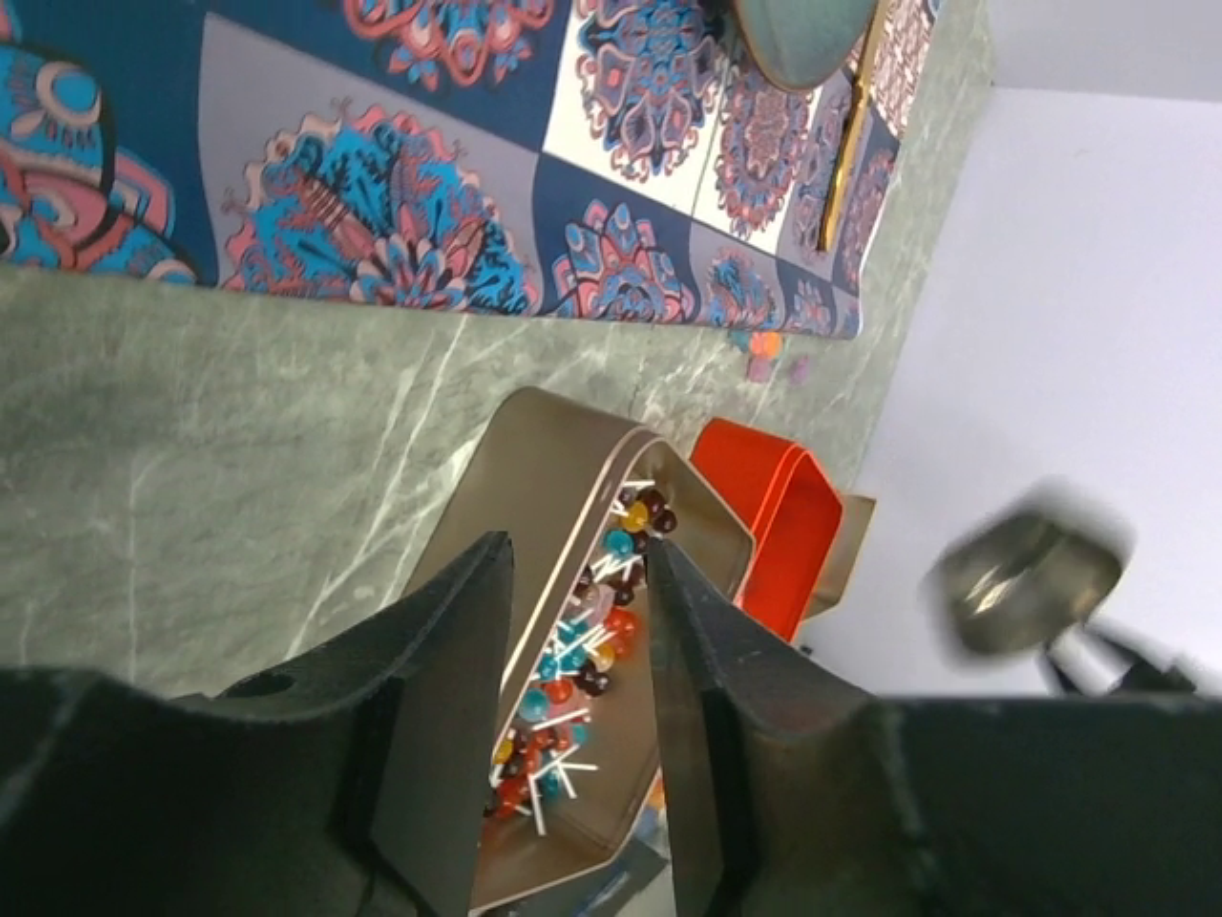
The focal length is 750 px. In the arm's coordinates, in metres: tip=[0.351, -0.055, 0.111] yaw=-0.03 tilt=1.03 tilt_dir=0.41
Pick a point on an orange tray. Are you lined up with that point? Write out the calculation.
Orange tray: at (770, 478)
Going straight down, the gripper lands at: (269, 422)
Offset right in the picture: about 0.253 m
Offset up in the picture: about -0.120 m
Picture right, in the arm's axes = (cos(yaw), sin(yaw)) = (cos(-0.03), sin(-0.03)) = (1.000, -0.030)
Picture up, in the arm's axes = (-sin(yaw), cos(yaw)) = (0.030, 1.000)
Move = offset right * picture right + offset up * picture up = 0.253 * (1.000, -0.030) + (-0.120) * (0.030, 1.000) = (0.249, -0.128) m
New position = tip + move = (0.351, -0.055) + (0.249, -0.128) = (0.600, -0.183) m
Length of the move = sqrt(0.249^2 + (-0.128)^2) = 0.280 m
Lined up (within 0.02 m)? 0.280 >= 0.02, so no
